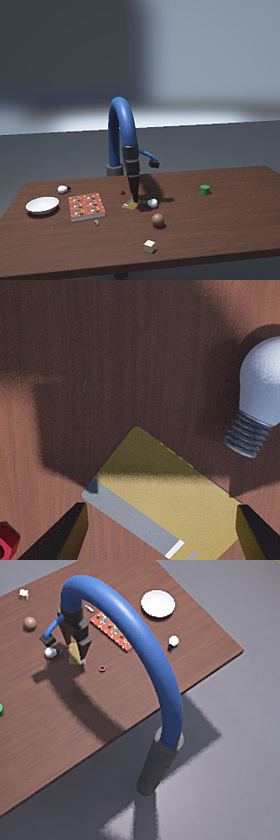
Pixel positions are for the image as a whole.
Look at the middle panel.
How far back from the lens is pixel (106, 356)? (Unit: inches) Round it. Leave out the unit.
6

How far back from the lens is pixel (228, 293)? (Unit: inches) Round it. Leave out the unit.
5

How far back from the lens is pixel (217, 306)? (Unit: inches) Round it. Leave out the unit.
5

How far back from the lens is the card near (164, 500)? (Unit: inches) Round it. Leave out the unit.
6

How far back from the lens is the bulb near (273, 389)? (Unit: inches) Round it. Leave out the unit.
4

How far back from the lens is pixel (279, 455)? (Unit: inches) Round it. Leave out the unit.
6

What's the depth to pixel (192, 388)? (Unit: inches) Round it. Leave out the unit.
6

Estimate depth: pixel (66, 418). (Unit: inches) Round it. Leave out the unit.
6

